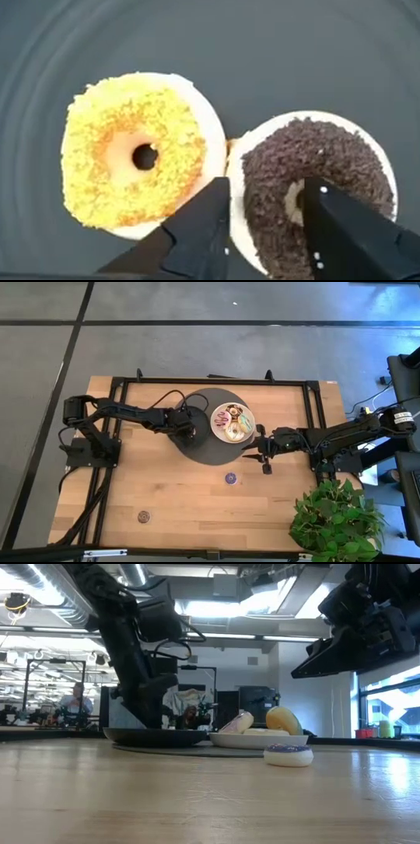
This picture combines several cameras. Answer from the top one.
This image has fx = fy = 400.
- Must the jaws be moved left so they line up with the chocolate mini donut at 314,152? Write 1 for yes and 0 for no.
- 0
